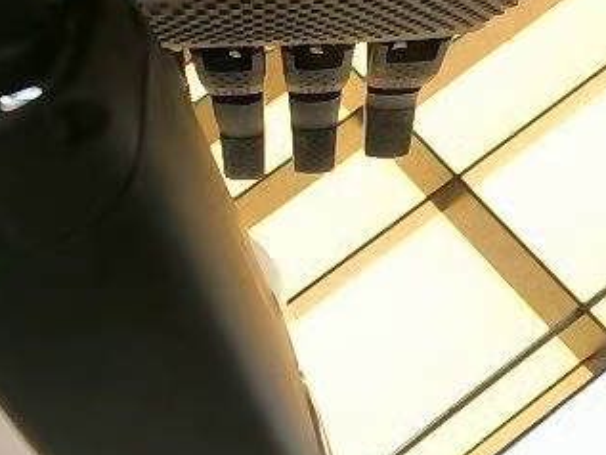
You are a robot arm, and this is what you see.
Point 52,83 appears at a camera distance of 2 in.
From the lens, point 173,213 is about 2 in away.
Point 222,18 appears at a camera distance of 3 in.
Point 184,23 has a depth from the camera of 3 in.
By my estimate, point 90,151 is 2 in from the camera.
